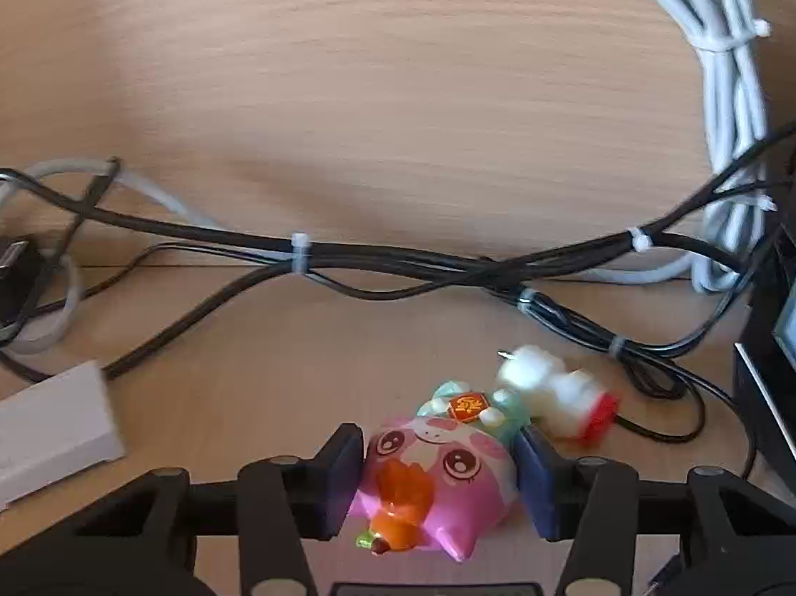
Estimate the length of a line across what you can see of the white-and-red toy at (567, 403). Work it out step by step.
Physical size ≈ 4.7 cm
Endpoints: (511, 353), (603, 435)
Size in pixels = √((603 − 511)² + (435 − 353)²) = 123 px
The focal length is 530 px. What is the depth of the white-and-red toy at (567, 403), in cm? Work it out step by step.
Depth = focal length × physical size / size in pixels = 530 × 4.7 / 123 = 20.3 cm
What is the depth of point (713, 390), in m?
0.208
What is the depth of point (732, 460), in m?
0.184
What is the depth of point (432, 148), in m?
0.240
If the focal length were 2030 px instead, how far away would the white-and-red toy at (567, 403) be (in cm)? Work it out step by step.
Depth = focal length × physical size / size in pixels = 2030 × 4.7 / 123 = 77.6 cm
